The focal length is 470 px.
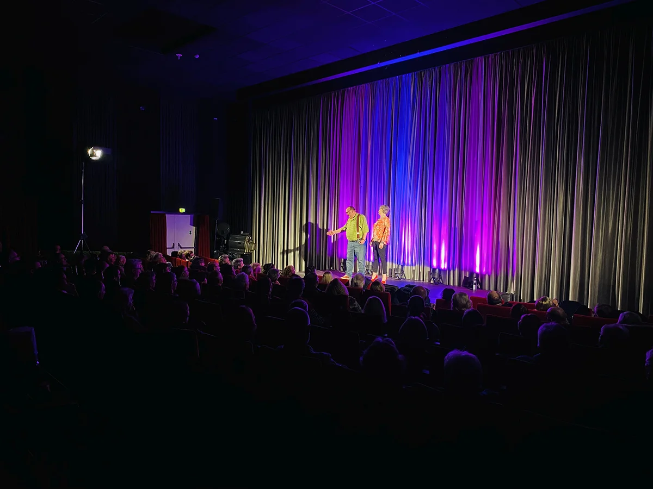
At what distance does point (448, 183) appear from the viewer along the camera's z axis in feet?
34.6

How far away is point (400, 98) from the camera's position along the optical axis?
11430 millimetres

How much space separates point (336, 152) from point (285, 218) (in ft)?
8.85

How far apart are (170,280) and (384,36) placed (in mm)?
6666

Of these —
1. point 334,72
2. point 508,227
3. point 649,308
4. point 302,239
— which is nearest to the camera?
point 649,308

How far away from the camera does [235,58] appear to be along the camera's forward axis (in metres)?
11.2

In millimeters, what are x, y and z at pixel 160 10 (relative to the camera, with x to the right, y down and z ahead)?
(-3037, -4294, 8609)

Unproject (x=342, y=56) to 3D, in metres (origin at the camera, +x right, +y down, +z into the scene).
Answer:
(0.36, -4.42, 11.03)

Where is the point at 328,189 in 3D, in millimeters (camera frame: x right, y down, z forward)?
(68, -1542, 13109)

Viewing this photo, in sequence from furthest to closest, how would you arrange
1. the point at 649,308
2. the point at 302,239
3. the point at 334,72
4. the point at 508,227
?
1. the point at 302,239
2. the point at 334,72
3. the point at 508,227
4. the point at 649,308

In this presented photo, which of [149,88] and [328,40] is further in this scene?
[149,88]

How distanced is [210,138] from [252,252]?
3.97 m

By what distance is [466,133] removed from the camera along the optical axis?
1018 cm

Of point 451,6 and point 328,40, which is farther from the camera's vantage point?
point 328,40

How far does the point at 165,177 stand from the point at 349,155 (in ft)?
18.7

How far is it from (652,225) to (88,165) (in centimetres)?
1326

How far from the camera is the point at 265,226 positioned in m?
15.0

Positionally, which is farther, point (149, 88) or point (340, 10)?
point (149, 88)

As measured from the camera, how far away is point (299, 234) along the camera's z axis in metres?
13.9

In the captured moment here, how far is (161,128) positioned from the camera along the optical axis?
1409 centimetres

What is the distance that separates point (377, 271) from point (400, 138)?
333 centimetres

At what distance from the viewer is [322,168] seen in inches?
521

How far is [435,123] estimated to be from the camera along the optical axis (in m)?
10.8
